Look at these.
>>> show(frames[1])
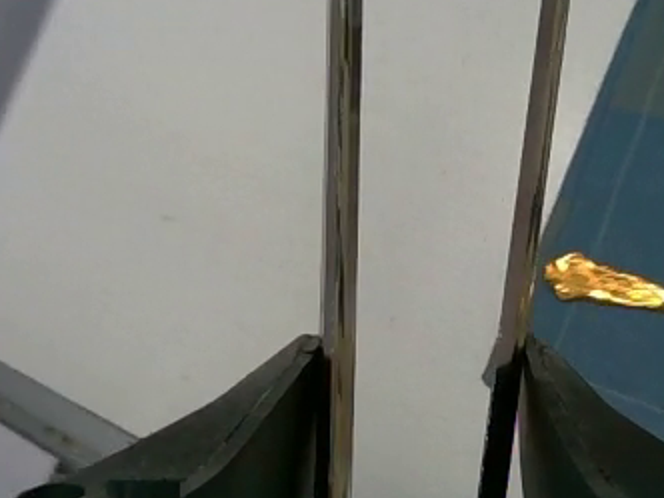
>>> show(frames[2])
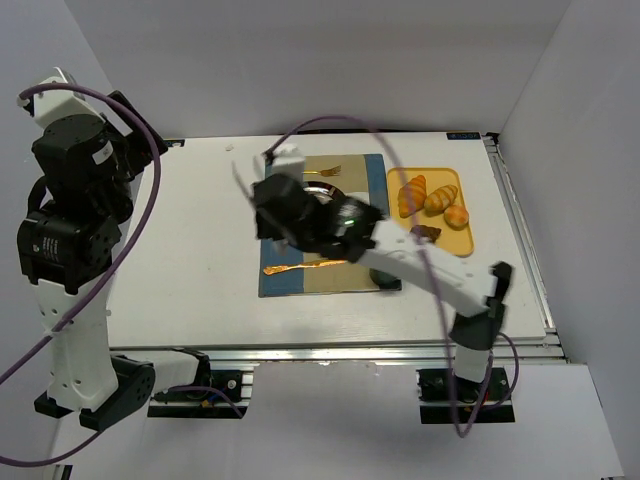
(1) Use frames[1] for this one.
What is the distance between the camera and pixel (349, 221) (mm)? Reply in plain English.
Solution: It's 487 millimeters away.
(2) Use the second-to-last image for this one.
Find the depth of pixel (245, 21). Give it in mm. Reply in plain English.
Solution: About 538 millimeters from the camera.
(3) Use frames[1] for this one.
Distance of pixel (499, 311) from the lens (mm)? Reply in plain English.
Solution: It's 441 millimeters away.
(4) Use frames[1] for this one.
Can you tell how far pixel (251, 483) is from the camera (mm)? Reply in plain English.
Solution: It's about 96 millimeters away.
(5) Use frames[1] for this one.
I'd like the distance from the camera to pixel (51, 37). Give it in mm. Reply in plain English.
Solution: 600 millimeters, roughly.
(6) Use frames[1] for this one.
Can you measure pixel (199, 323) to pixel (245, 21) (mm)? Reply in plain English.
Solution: That's roughly 201 millimeters.
